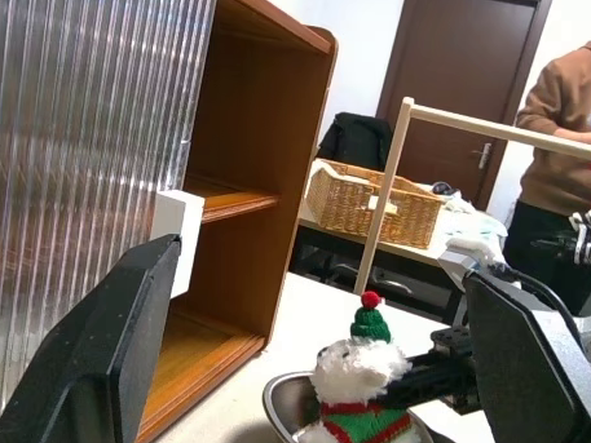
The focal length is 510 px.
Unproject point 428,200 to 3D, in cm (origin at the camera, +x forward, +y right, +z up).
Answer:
(117.8, 30.6, 4.8)

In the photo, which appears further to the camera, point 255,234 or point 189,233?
point 255,234

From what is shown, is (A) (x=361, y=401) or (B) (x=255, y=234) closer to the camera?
(A) (x=361, y=401)

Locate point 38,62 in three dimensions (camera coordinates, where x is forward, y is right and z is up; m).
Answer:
(0.180, -0.091, 0.057)

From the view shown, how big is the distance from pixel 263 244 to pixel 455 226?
3.685 feet

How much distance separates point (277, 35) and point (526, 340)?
0.345 meters

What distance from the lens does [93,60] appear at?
0.204 meters

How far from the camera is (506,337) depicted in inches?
3.58

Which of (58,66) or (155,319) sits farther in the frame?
(58,66)

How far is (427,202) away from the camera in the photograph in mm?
1180

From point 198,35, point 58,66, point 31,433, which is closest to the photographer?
point 31,433

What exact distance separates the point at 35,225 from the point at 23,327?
4.4 cm

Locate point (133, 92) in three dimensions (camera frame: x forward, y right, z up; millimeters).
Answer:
(231, -73, 59)

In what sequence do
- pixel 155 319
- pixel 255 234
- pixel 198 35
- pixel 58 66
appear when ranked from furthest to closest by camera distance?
pixel 255 234
pixel 198 35
pixel 58 66
pixel 155 319

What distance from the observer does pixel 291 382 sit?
0.406 metres

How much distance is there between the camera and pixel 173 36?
24.7 cm

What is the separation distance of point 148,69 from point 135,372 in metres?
0.190

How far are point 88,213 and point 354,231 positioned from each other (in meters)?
1.006

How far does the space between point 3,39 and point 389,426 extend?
0.334 meters

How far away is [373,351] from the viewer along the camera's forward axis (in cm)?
38.1

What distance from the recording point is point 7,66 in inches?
6.65

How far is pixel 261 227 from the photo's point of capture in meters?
0.490

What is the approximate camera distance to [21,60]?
17.3cm
